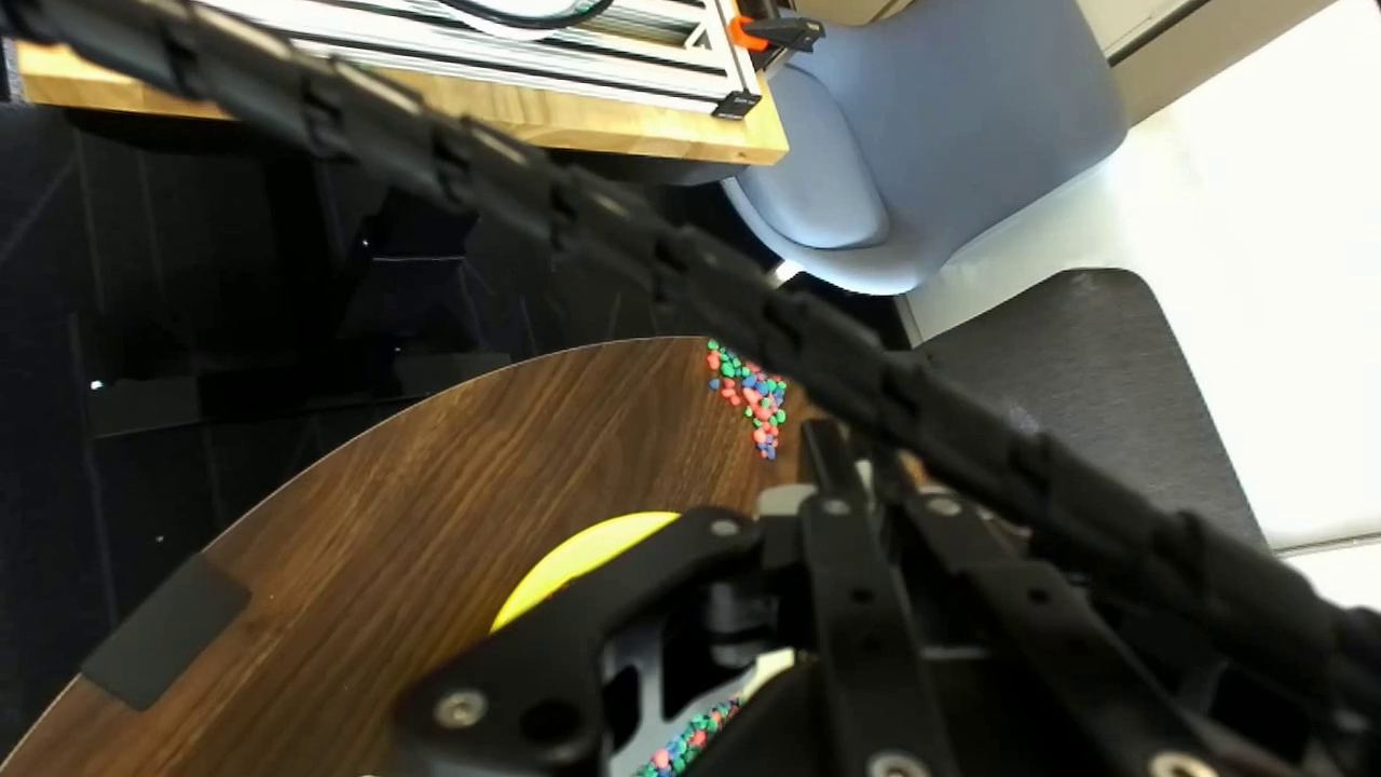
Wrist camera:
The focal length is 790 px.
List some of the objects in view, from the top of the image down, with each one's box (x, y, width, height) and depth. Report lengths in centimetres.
1. blue-gray chair: [724, 0, 403, 295], 176.4 cm
2. aluminum frame: [200, 0, 561, 119], 70.7 cm
3. dark gray cushion: [920, 269, 344, 277], 147.5 cm

